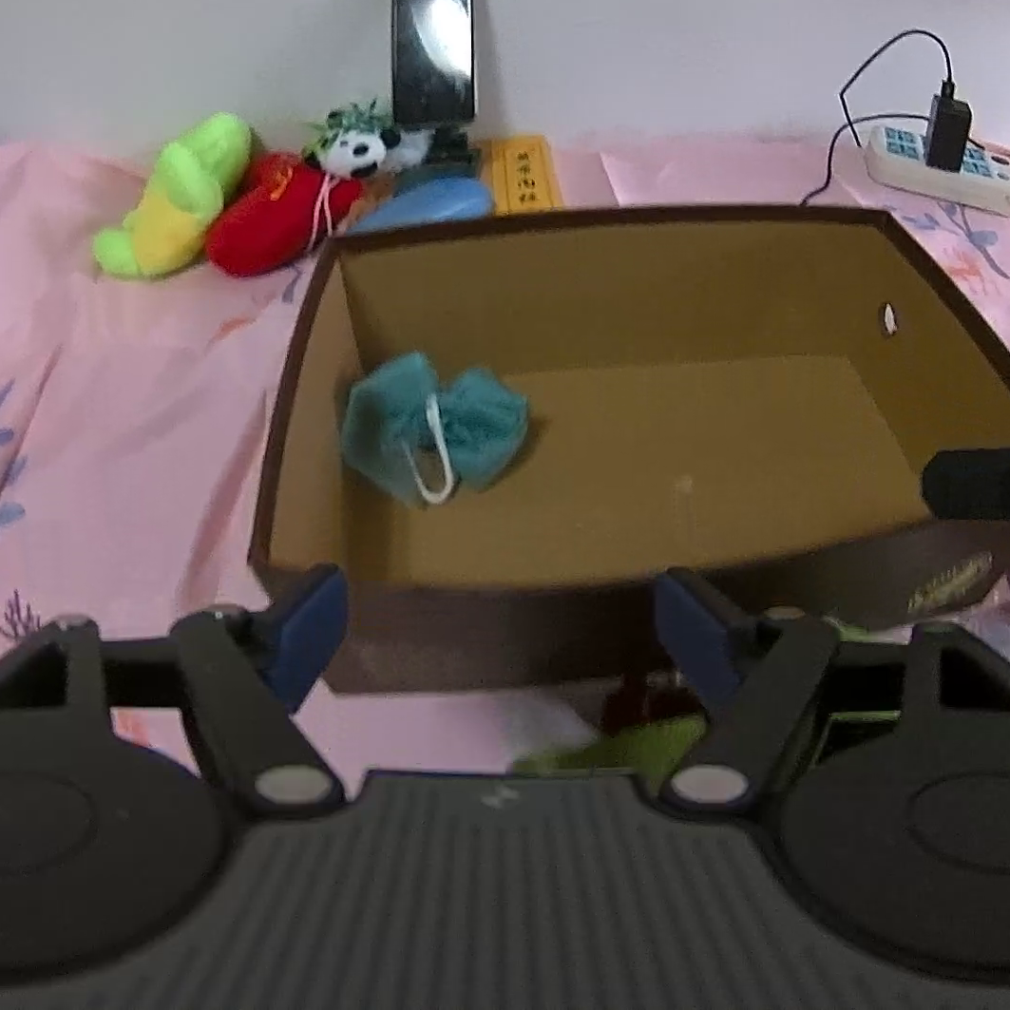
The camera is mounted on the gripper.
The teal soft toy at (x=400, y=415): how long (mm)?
89
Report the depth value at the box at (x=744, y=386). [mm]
414
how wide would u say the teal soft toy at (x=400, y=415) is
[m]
0.063
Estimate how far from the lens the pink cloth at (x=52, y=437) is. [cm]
42.9
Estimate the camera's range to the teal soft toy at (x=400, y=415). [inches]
14.3
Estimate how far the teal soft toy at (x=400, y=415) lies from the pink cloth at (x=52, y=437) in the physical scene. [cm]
27.6
